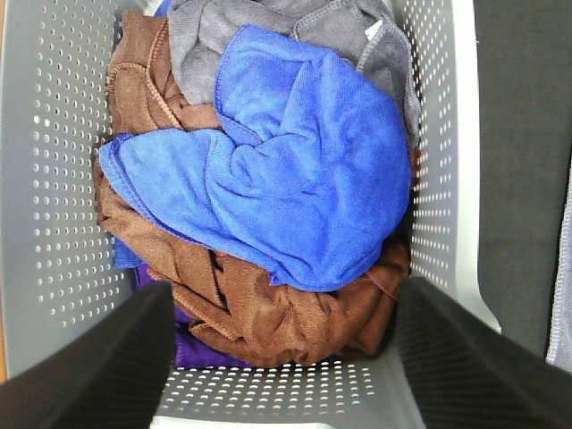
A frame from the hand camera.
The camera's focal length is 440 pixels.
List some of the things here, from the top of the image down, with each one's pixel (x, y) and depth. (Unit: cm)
gray cloth: [365, 33], 34.4 cm
blue cloth: [307, 180], 33.3 cm
blue cloth: [124, 257], 36.3 cm
gray plastic basket: [58, 278], 29.4 cm
brown cloth: [232, 304], 33.5 cm
gray cloth: [559, 351], 37.0 cm
purple cloth: [190, 352], 34.6 cm

